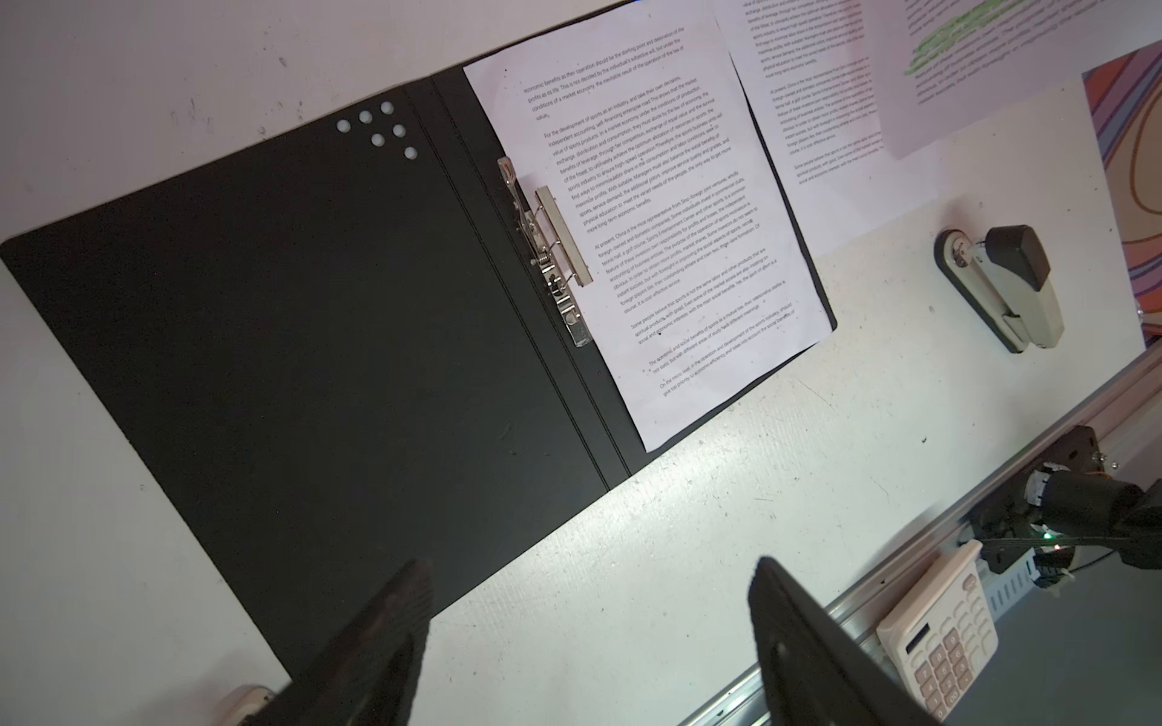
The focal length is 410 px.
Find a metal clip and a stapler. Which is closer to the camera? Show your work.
Metal clip: pixel (542, 261), depth ≈ 29.7 cm
Stapler: pixel (998, 268), depth ≈ 38.0 cm
Comparison: 29.7 < 38.0
Answer: metal clip
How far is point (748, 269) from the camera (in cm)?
35.0
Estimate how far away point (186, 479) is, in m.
0.244
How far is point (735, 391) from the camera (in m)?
0.347
